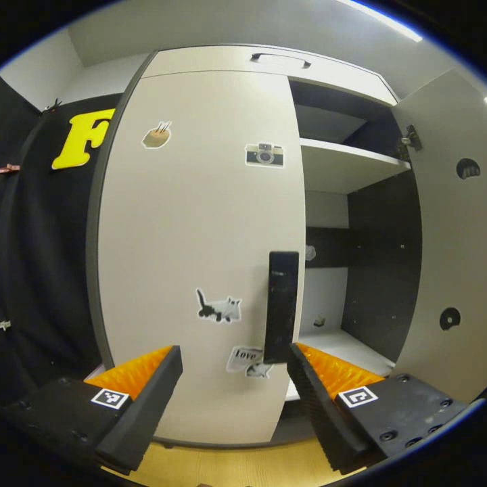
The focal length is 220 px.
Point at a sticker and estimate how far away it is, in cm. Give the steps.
Location: (220, 312)
Endpoints: (199, 303), (240, 312)
Size in pixels = √((240 - 199)² + (312 - 303)²) = 42 px
Actual size ≈ 4.9 cm
Depth = focal length × actual size / size in pixels = 220 × 4.9 / 42 = 25.7 cm
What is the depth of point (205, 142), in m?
0.239
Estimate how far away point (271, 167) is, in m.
0.241
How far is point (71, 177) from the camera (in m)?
0.591
